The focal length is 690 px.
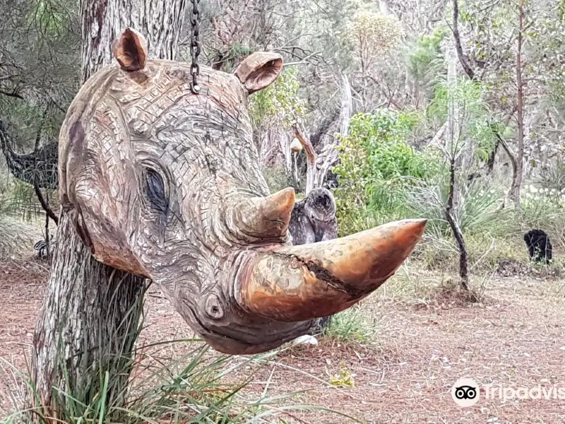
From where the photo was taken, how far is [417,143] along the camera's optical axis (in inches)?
707

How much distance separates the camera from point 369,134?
10864mm

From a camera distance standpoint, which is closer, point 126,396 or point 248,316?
point 248,316

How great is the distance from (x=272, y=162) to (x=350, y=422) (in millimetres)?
17134

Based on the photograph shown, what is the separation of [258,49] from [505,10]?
5257 mm

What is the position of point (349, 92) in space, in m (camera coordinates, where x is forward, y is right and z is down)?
(18.77, 1.83, -3.23)

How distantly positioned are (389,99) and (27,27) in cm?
1656

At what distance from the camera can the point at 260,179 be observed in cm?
216

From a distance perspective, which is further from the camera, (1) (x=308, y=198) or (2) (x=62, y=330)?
(1) (x=308, y=198)

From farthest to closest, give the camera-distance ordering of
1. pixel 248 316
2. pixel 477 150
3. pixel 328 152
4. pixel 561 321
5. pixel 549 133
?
pixel 549 133, pixel 328 152, pixel 477 150, pixel 561 321, pixel 248 316

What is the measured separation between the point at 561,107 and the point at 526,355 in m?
15.7

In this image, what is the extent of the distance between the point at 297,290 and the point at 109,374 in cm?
162

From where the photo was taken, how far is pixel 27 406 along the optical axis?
3.04 m

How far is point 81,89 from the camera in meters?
2.52

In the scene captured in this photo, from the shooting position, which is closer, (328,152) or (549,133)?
(328,152)

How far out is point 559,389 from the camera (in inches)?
174

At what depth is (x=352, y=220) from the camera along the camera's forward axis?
31.2ft

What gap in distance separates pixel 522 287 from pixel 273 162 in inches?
516

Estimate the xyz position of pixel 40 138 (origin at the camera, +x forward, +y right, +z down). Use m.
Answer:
(7.53, -2.61, -0.79)

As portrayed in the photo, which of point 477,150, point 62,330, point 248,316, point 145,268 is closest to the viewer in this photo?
point 248,316

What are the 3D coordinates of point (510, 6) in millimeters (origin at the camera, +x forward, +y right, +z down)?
(12427, 4101, -3694)

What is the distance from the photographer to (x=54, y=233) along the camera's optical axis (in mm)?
9797

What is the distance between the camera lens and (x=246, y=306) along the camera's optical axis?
5.53 ft
